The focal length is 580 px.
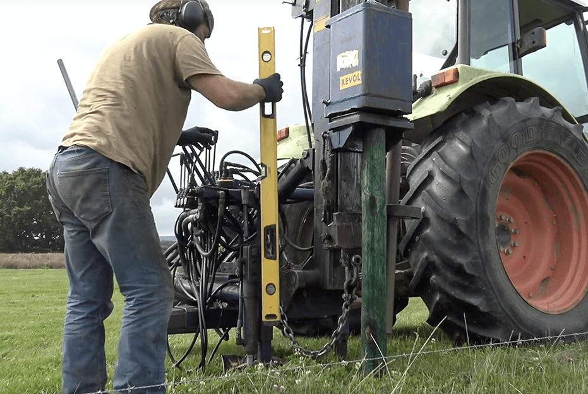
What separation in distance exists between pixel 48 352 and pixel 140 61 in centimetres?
255

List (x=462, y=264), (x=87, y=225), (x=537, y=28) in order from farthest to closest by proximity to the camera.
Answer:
(x=537, y=28) → (x=462, y=264) → (x=87, y=225)

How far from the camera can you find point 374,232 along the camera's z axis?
2.44 m

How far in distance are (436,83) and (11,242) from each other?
40.6 m

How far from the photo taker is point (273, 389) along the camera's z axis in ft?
7.25

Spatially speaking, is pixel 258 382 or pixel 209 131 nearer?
pixel 258 382

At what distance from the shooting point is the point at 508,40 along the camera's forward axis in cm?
397

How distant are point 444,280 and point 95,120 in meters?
1.76

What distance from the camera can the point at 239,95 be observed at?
233 cm

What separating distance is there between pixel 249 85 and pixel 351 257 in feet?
2.90

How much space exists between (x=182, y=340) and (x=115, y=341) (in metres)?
0.55

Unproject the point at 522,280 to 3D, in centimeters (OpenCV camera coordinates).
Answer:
(134, 49, 341)

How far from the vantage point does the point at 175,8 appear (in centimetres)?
265

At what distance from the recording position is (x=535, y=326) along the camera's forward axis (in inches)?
119

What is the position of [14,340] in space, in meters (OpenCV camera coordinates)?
(-2.27, 1.16, 4.72)

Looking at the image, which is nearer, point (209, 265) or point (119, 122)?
point (119, 122)

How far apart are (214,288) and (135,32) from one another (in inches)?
58.6

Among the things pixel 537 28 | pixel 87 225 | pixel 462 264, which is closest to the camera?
pixel 87 225

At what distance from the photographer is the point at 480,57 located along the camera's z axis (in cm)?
389

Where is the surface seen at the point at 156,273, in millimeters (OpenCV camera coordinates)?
(-504, 280, 2141)

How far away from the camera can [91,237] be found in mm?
2133

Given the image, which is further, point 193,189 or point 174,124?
point 193,189

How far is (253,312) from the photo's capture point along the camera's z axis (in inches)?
108
